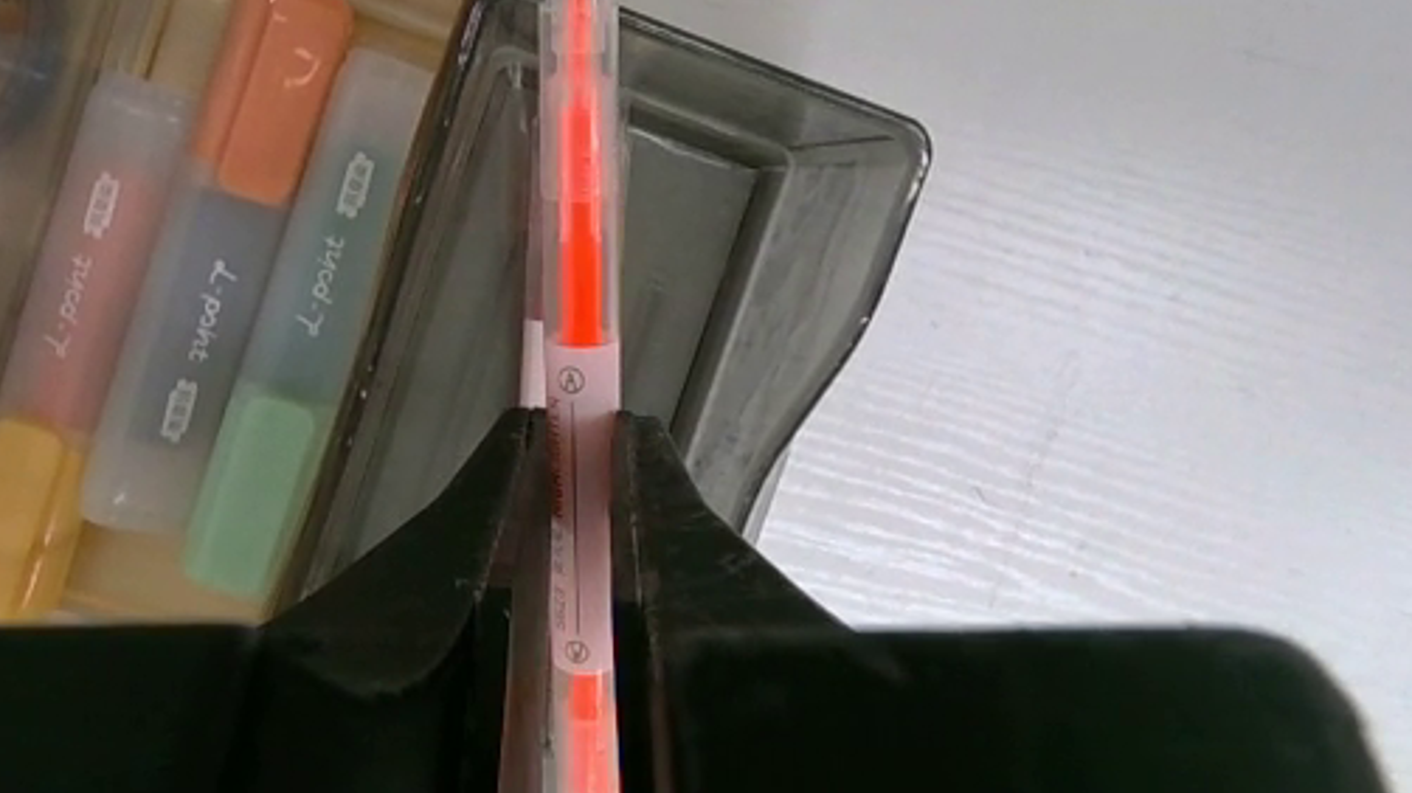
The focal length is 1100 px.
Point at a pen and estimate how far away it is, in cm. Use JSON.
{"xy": [578, 43], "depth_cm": 13.1}
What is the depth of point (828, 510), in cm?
25.3
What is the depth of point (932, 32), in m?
0.245
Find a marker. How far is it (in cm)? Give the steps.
Position in the image: (322, 285)
Edge pixels: (224, 592), (397, 60)
Span in the image = √((397 − 224)² + (592 − 60)²) = 559 px
Real span ≈ 11.4 cm
Depth = focal length × real span / span in the image = 1100 × 11.4 / 559 = 22.4 cm
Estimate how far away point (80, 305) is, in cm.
21.8
